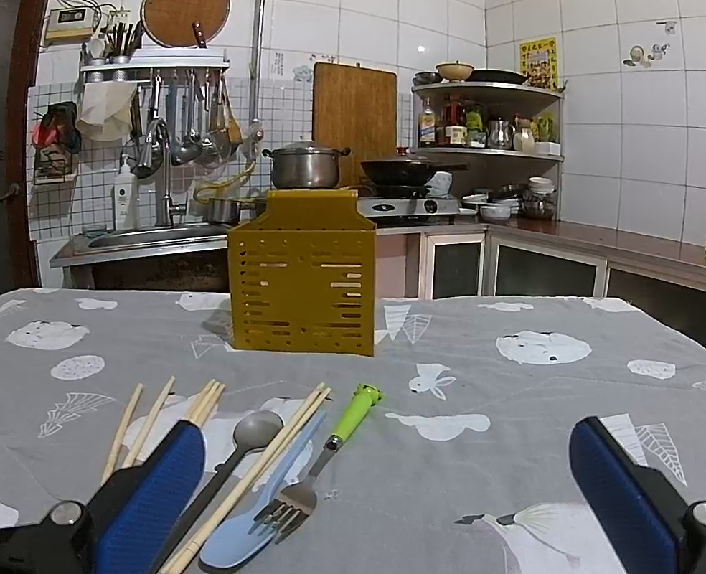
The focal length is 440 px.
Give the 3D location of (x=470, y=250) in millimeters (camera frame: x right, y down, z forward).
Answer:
(459, -146, 1692)

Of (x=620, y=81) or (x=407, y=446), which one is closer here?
(x=407, y=446)

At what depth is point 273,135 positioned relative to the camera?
1.787m

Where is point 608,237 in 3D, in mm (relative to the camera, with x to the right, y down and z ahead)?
(954, -188, 1459)

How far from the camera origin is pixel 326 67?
181.3 cm

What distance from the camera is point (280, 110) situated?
5.836ft

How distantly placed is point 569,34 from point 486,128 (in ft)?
2.228

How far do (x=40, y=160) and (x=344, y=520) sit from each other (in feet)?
5.193

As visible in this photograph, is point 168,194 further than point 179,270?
Yes

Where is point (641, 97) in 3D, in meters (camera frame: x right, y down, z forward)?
(1.246, -0.839, 1.502)

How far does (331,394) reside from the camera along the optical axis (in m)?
0.373

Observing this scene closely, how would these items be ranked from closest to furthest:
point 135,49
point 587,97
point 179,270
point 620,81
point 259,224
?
point 259,224 → point 179,270 → point 135,49 → point 620,81 → point 587,97

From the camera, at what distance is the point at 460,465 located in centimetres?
27.4

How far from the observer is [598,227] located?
1.815m

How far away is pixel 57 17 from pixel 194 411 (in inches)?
69.08

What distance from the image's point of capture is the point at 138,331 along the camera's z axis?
499mm

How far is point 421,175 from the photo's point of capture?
1.683 metres

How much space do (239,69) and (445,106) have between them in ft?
3.345

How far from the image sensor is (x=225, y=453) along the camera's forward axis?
287 millimetres

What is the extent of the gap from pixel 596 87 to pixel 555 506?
2083 mm

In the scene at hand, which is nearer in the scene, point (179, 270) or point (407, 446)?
point (407, 446)

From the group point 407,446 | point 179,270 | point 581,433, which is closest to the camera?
point 581,433

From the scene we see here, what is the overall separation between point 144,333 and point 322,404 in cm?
26.8
